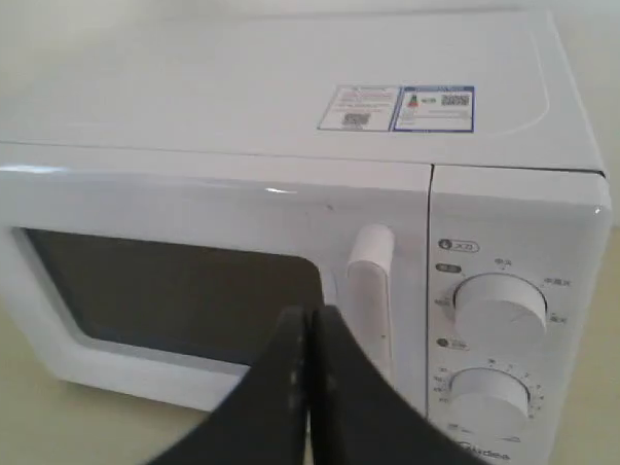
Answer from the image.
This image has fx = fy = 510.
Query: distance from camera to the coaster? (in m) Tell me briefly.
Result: The camera can't see the coaster from here.
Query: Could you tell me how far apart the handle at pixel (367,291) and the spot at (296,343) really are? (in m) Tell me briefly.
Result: distance from the handle at pixel (367,291) to the spot at (296,343) is roughly 0.16 m
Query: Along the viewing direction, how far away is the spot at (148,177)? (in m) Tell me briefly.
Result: The spot at (148,177) sits 0.30 m from the camera.
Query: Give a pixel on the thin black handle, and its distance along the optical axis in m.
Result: I don't see the thin black handle anywhere in the frame.
